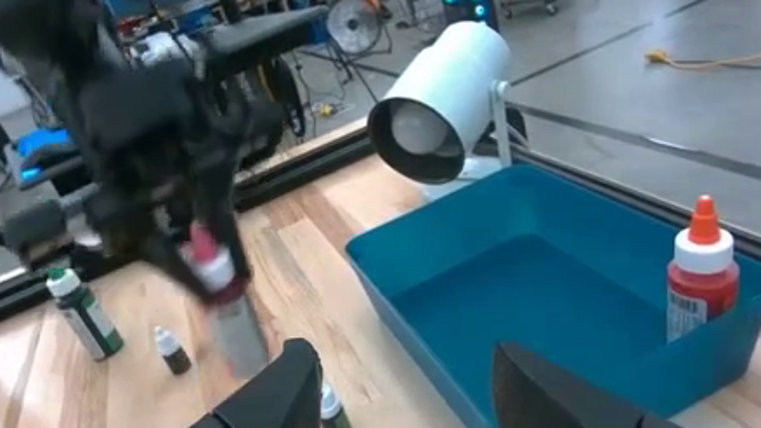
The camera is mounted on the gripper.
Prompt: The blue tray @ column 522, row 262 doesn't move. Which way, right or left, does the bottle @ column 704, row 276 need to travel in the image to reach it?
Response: Left

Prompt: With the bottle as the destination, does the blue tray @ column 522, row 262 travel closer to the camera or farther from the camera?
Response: Closer

